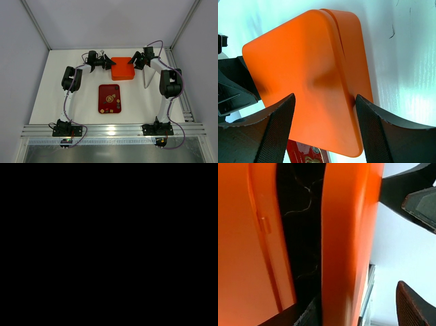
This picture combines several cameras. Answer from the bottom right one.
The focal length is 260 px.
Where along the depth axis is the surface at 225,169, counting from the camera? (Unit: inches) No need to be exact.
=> approximately 4 in
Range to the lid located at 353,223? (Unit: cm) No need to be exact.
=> approximately 9 cm
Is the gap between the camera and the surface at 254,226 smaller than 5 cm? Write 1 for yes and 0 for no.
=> 0
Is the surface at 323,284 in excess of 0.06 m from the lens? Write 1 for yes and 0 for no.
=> 1
